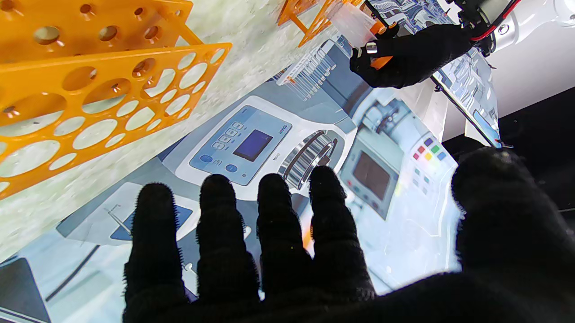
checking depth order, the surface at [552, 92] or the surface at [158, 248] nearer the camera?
Should be the surface at [158, 248].

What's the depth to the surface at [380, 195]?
Roughly 0.98 meters from the viewpoint.

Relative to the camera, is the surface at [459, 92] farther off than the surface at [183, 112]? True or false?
True

